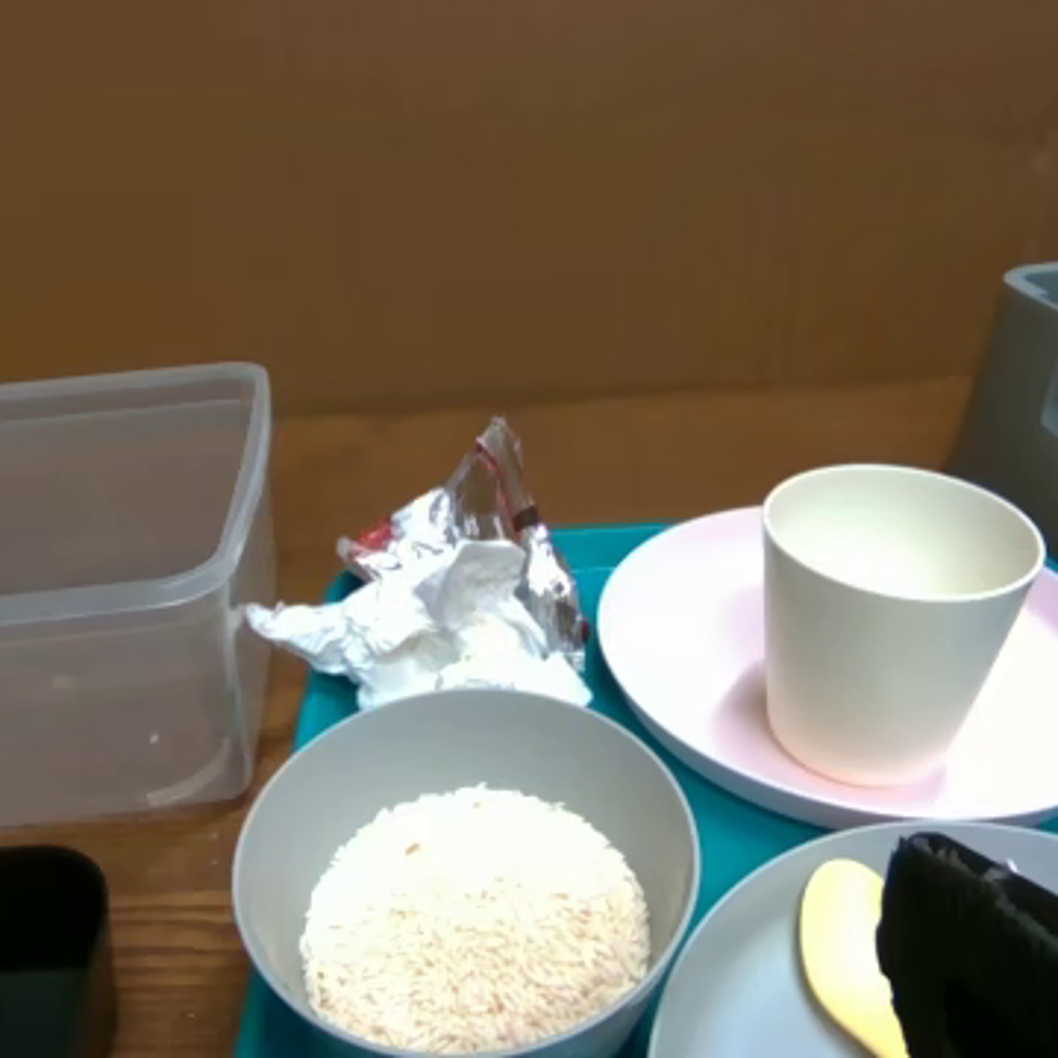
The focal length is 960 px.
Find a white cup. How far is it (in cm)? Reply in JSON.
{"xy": [894, 615], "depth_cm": 25.8}
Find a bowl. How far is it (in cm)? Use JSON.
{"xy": [445, 971], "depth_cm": 25.5}
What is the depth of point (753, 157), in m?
0.547
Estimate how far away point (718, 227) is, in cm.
56.8
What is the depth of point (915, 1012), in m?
0.089
